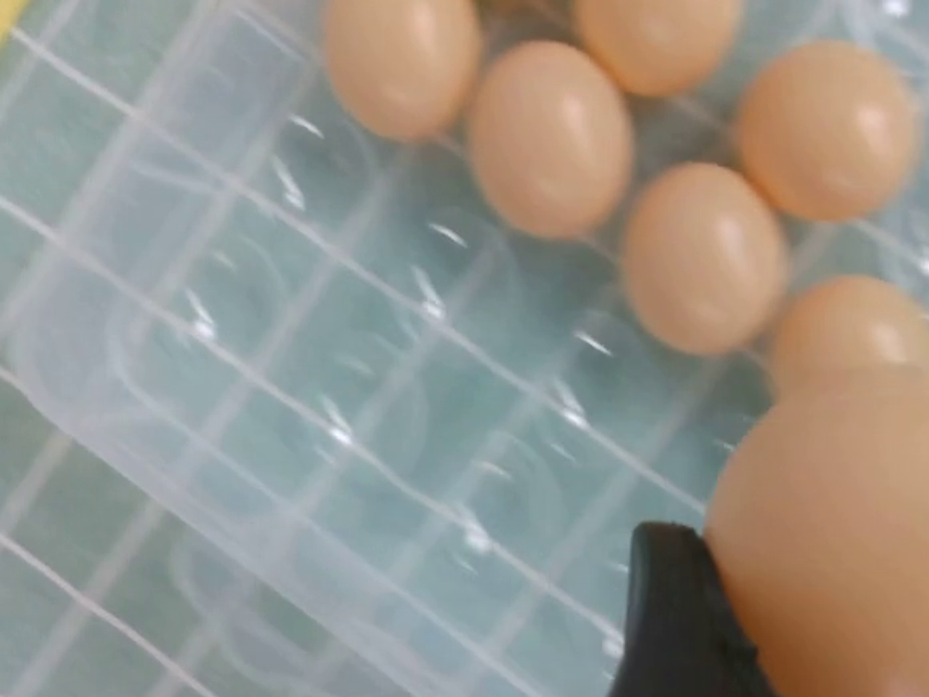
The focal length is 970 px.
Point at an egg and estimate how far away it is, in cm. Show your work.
Pixel: (827, 120)
Opposite edges: (800, 47), (857, 217)
Size in pixels = sqrt((857 - 800)^2 + (217 - 47)^2) = 179 px
True size ≈ 4.6 cm
Distance = focal length * true size / size in pixels = 970 * 4.6 / 179 = 24.9 cm
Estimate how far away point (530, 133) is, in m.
0.241
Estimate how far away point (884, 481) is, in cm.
10.2
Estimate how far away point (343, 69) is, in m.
0.253
